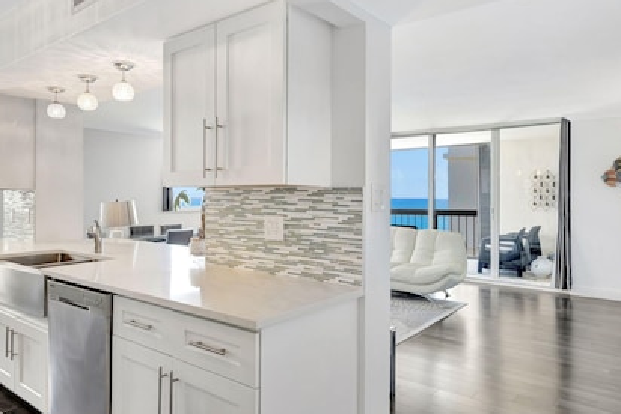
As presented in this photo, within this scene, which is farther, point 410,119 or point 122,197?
point 122,197

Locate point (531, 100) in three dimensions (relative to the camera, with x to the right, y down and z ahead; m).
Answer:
(2.40, -1.17, 5.03)

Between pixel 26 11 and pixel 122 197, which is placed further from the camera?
pixel 122 197

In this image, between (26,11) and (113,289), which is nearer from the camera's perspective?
(113,289)

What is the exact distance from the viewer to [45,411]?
254cm

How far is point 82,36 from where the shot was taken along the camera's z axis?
2.28 m

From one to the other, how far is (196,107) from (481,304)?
4.44m

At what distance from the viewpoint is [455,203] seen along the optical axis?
744cm

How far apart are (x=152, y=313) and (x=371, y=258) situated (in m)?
0.96

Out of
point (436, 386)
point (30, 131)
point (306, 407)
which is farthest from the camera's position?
point (30, 131)

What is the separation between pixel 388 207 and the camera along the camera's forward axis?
221 cm

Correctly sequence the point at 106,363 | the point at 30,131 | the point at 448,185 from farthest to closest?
the point at 448,185
the point at 30,131
the point at 106,363

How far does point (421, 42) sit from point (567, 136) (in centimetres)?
391

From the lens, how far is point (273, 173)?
75.0 inches

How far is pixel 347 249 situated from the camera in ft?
6.89

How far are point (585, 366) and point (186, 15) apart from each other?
12.1ft

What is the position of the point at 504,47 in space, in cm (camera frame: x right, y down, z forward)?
(136, -113, 321)

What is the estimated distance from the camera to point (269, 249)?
2430 millimetres

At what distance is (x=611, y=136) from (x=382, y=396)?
17.3 ft

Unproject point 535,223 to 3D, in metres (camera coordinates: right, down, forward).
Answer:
(3.16, 0.22, 6.62)

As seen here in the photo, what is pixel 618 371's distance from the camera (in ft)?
11.6

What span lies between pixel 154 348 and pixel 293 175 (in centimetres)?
91

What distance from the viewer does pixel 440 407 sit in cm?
291
